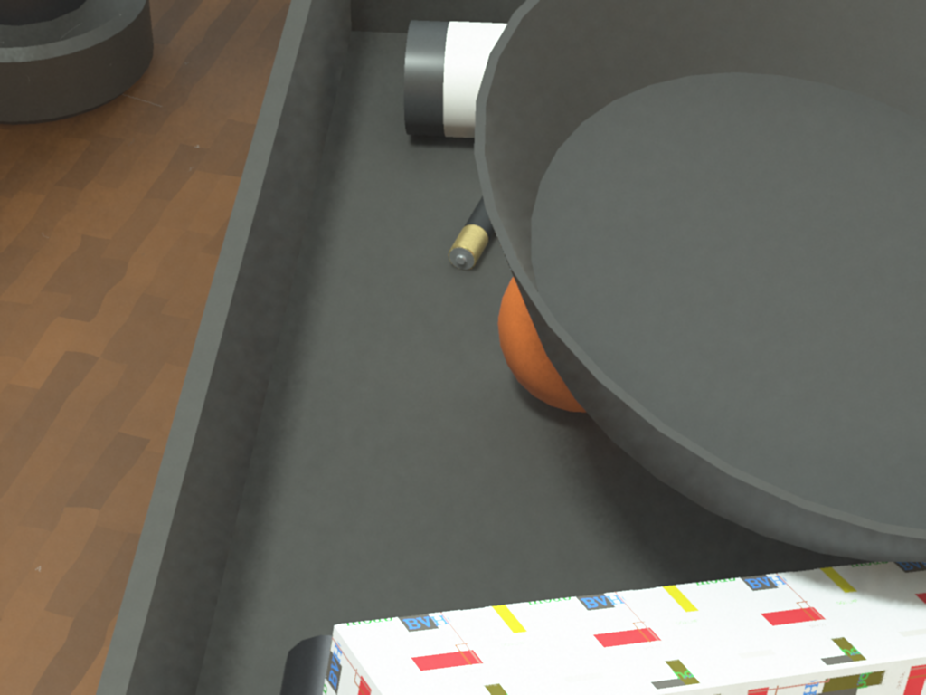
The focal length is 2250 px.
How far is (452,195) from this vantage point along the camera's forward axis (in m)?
0.85

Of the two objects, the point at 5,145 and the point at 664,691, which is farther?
the point at 5,145

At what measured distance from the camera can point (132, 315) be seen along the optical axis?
79.3 cm

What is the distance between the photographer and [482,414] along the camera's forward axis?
74.6cm

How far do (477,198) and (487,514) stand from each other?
0.570 ft

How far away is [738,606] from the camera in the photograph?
0.59m

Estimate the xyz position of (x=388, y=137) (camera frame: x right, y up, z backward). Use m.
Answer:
(-0.029, 0.082, -0.877)

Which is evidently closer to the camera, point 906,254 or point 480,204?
point 906,254

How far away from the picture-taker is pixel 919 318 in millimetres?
687

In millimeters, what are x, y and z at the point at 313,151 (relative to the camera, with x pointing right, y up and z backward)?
(-56, 73, -841)

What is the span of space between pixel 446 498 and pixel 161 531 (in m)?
0.14

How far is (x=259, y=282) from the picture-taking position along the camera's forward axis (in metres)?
0.73

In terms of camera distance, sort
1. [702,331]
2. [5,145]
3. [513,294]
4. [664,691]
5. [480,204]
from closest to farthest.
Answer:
[664,691] → [702,331] → [513,294] → [480,204] → [5,145]

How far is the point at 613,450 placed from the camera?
28.80 inches

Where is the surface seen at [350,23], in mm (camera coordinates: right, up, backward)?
(-47, 134, -935)

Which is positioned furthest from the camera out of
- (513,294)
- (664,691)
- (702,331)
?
(513,294)

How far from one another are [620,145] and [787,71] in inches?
2.94

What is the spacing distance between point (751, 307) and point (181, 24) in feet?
1.20

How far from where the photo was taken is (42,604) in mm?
681

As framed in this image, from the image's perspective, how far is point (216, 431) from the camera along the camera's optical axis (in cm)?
66.2

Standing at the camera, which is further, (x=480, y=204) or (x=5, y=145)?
(x=5, y=145)

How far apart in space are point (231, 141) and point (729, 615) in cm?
36.5

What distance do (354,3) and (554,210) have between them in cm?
28.1
